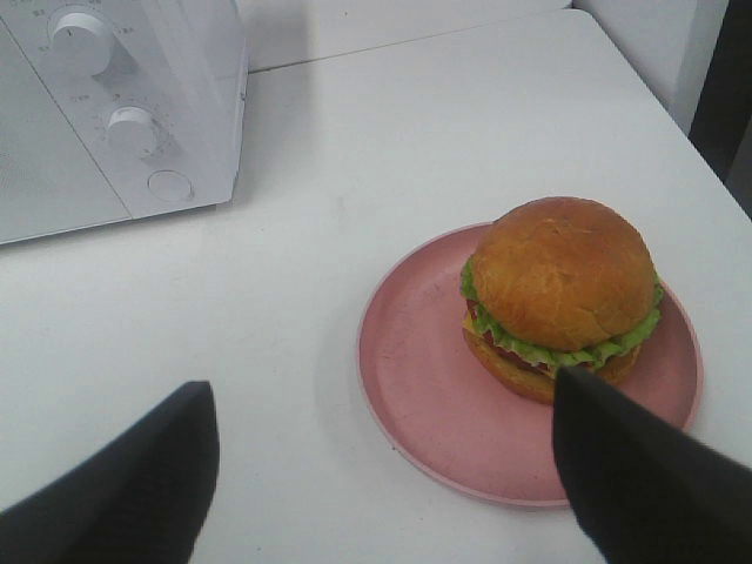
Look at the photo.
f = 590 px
Verify: TCP axis passes within 5 cm of the burger at (563, 297). Write 1 for yes and 0 for no.
Answer:
0
What's the horizontal offset of the round pink plate at (429, 389) from the tool tip in this view?
Answer:
The off-center distance of the round pink plate at (429, 389) from the gripper centerline is 3.9 cm to the right.
What distance along the pointing axis separates the jaws from the burger at (563, 297)?
Answer:
To be level with the burger at (563, 297), the gripper must still advance 18.5 cm.
Would moving the gripper 10 cm in its pointing direction leave it still before the round pink plate at (429, 389)? Write 1 for yes and 0 for no.
Answer:
1
